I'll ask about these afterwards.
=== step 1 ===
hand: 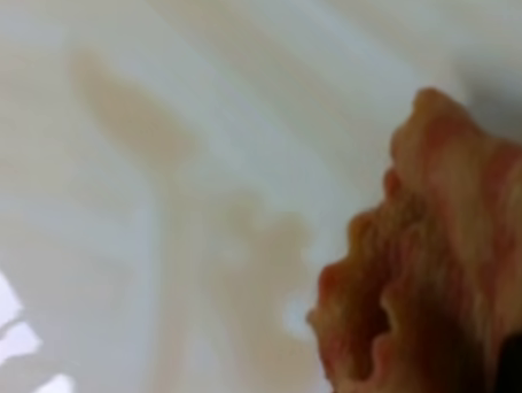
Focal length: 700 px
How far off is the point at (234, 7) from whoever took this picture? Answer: Maybe 17.7 centimeters.
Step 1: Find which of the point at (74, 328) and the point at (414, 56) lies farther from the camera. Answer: The point at (74, 328) is farther.
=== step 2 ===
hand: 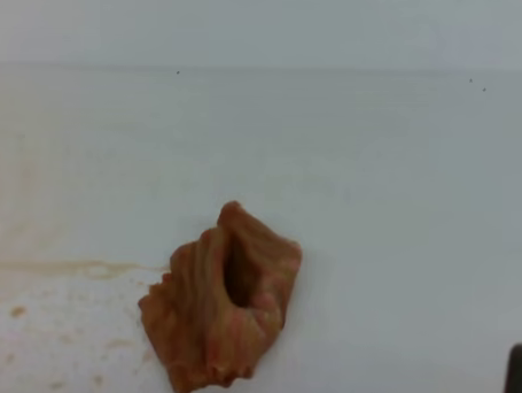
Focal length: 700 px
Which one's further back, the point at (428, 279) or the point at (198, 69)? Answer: The point at (198, 69), I'd say.
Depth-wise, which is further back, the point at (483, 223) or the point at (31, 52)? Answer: The point at (31, 52) is the more distant one.
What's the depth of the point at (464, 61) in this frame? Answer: The point at (464, 61) sits about 47.9 centimeters away.
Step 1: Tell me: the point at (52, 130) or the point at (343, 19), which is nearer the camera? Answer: The point at (343, 19) is the nearer one.
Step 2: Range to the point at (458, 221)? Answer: Somewhere near 38.7 centimeters.
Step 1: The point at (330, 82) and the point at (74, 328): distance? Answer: The distance is about 10.6 centimeters.
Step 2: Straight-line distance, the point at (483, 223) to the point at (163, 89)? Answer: roughly 23.1 centimeters
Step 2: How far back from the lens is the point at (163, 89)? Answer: Estimated at 48.3 centimeters.
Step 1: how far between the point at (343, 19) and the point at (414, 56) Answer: About 2.0 centimeters apart.
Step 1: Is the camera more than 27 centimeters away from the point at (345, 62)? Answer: No.
